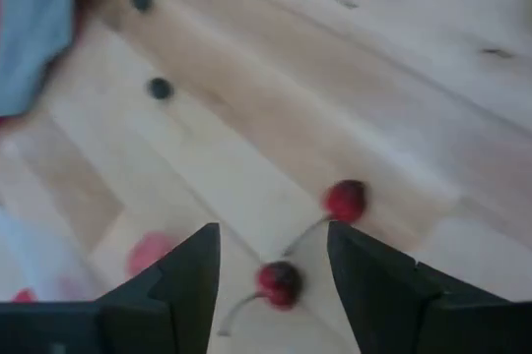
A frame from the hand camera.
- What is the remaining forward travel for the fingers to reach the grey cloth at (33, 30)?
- 20.3 centimeters
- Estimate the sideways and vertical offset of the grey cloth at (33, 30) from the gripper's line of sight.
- 19.2 centimeters left, then 7.9 centimeters up
